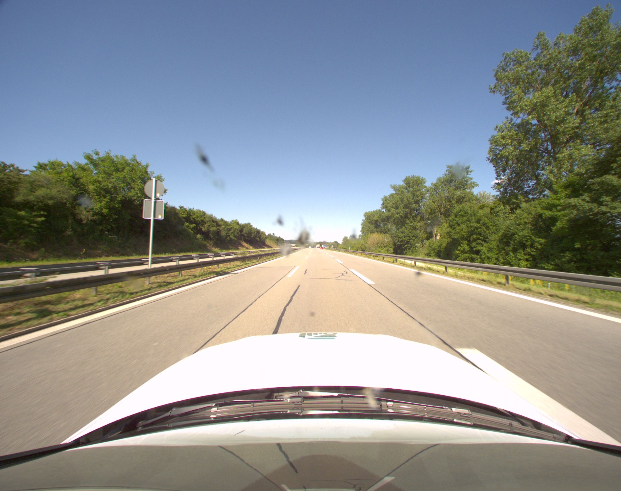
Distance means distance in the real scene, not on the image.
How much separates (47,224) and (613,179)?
50.6 m

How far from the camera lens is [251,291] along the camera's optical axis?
7.93 meters

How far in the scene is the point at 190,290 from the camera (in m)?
8.43

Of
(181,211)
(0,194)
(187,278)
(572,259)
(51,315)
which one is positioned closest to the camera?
(51,315)

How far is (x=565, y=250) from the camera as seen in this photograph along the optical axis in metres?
22.8

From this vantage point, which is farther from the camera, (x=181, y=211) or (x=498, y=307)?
(x=181, y=211)

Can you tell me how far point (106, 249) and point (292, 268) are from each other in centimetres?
2582

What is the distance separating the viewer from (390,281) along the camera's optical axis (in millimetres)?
9758

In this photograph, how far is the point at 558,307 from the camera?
18.2 ft

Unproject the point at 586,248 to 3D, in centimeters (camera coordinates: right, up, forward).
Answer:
(2431, -35, 2076)

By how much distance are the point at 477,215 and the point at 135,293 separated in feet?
150

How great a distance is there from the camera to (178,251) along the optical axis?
4059cm

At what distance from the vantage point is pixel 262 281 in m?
10.2

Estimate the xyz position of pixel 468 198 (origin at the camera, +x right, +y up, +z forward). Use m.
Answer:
(50.43, 14.73, 76.12)

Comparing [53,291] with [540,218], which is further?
[540,218]

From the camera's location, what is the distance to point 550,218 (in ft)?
82.5

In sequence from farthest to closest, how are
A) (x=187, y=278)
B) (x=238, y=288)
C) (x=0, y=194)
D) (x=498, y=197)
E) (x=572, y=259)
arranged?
(x=498, y=197)
(x=0, y=194)
(x=572, y=259)
(x=187, y=278)
(x=238, y=288)

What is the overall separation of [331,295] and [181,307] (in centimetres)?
411

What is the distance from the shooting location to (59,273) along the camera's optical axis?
6.87 m

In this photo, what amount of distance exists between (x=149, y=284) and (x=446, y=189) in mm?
88504

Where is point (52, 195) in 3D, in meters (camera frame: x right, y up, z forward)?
(-25.45, 4.60, 22.51)

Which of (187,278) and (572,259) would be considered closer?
(187,278)

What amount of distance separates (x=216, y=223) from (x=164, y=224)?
2538 centimetres
